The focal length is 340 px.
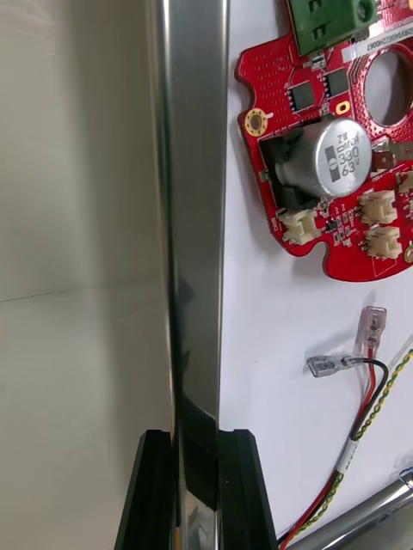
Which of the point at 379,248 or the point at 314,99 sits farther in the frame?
the point at 379,248

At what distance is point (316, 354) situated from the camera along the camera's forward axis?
208 millimetres

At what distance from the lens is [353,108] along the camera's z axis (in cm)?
14.7

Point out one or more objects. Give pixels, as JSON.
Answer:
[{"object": "board", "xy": [330, 155]}, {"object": "tray", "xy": [188, 173]}]

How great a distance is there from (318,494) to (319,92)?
29.7 cm

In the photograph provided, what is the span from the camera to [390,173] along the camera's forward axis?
6.34 inches

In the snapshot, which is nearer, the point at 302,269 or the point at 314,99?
the point at 314,99

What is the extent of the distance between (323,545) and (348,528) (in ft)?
0.094

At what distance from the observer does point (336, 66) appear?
0.456ft

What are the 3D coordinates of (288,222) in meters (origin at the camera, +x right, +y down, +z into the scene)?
(0.040, -0.024, 0.152)

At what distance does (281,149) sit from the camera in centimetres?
13.8

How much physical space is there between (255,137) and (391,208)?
7.6 cm

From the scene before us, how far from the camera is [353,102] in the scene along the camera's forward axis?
147mm

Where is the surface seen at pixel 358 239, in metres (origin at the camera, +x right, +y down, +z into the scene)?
(0.080, -0.018, 0.171)

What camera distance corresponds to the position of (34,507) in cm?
17.2

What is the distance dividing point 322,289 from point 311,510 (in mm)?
212

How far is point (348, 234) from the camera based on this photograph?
0.168 metres
